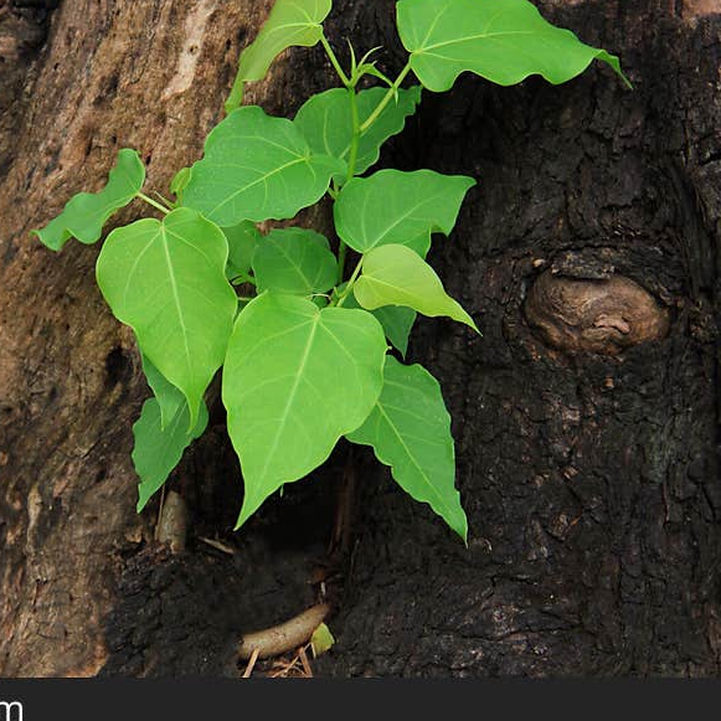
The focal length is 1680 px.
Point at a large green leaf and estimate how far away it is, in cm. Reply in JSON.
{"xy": [487, 36], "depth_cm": 55.1}
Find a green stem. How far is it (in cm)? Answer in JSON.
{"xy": [354, 134], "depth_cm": 55.8}
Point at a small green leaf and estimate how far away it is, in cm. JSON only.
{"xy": [295, 386], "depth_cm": 51.2}
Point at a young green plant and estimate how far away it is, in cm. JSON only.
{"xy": [294, 276], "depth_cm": 57.0}
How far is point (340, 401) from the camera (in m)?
0.51
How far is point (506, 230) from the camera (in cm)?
59.4
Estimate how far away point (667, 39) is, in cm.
56.2
